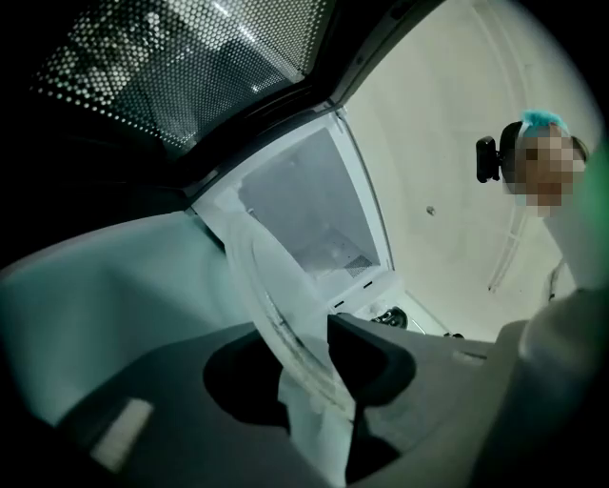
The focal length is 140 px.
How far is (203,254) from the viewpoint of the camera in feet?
0.516

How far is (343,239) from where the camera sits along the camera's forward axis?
1.382 ft

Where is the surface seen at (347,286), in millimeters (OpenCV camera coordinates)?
(91, 92, 298)

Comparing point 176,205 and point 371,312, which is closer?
point 176,205

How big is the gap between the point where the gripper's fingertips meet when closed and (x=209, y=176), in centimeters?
16.2

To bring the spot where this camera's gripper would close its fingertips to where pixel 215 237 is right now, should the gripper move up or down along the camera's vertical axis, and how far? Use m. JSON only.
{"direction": "up", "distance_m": 0.063}

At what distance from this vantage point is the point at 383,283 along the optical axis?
0.296 meters

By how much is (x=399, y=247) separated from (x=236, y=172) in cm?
438.6

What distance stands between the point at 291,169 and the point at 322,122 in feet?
0.858

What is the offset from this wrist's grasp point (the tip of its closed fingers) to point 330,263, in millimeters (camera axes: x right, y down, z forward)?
(58, -1, 268)

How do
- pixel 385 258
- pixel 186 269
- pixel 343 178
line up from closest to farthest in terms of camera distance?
1. pixel 186 269
2. pixel 343 178
3. pixel 385 258

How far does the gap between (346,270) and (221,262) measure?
26.5 cm

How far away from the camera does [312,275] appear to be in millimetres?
379

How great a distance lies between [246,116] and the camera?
0.089 meters

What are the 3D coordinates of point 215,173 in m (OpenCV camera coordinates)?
(-0.093, -0.072, 0.125)

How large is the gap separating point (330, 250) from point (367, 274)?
14.9 centimetres

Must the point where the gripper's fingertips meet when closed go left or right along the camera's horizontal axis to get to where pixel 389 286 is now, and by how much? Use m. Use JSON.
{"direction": "right", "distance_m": 0.178}

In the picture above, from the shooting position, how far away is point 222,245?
211 millimetres

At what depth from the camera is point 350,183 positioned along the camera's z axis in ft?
0.668

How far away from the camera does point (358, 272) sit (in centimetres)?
30.9

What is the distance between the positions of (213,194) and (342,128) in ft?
0.620

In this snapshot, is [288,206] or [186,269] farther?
[288,206]

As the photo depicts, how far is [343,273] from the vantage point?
13.05 inches

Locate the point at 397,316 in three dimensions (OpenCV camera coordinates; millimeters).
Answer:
(611, 489, 805)

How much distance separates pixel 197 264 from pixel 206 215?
6.6cm

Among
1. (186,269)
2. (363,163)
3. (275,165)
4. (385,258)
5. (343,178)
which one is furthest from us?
(275,165)

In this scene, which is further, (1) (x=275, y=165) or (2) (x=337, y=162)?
(1) (x=275, y=165)
